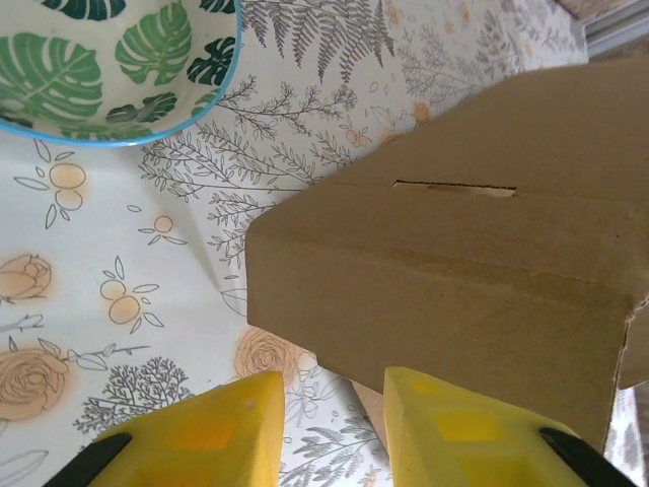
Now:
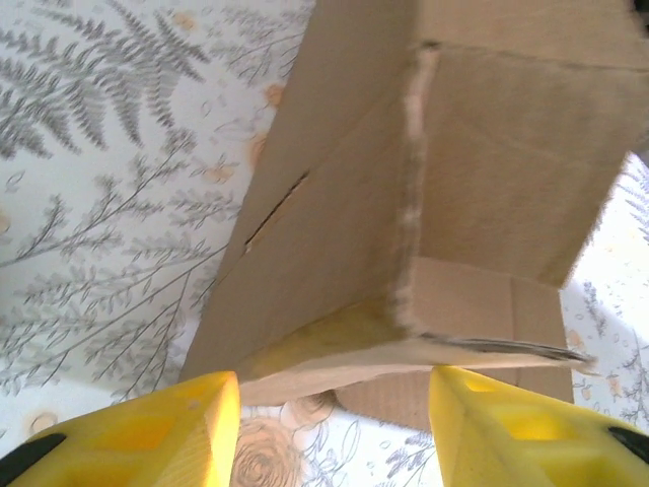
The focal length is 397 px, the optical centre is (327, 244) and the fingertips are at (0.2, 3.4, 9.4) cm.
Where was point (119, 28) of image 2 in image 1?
out of view
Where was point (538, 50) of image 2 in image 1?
out of view
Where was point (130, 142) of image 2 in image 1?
[316, 74]
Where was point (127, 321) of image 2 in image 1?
[247, 194]
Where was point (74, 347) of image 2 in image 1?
[208, 186]
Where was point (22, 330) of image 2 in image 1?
[186, 151]
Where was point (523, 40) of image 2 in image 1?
out of view
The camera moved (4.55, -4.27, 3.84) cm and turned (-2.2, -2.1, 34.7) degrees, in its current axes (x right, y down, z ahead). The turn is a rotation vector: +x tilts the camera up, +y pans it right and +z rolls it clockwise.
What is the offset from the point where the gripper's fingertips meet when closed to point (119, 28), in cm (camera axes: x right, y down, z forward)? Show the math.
Match in image 1: out of view, so can't triangulate
Estimated depth ≈ 24.4 cm
Right of the camera ≈ -13.0 cm
Down from the camera ≈ -13.4 cm
From the fingertips = (right, down, depth) − fingertips = (-13.0, -13.4, 24.4) − (0.2, 3.4, 9.4) = (-13.2, -16.8, 15.0) cm
If I closed now, would that point be between the fingertips? no
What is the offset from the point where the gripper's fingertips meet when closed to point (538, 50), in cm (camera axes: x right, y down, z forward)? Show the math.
Match in image 1: out of view, so can't triangulate
Estimated depth ≈ 7.9 cm
Right of the camera = (x − centre x) × depth ÷ focal length = (538 − 327) × 7.9 ÷ 397 = 4.2 cm
Down from the camera = (y − centre y) × depth ÷ focal length = (50 − 244) × 7.9 ÷ 397 = -3.9 cm
From the fingertips = (right, down, depth) − fingertips = (4.2, -3.9, 7.9) − (0.2, 3.4, 9.4) = (4.0, -7.3, -1.5) cm
If I closed now, would that point be between the fingertips? no
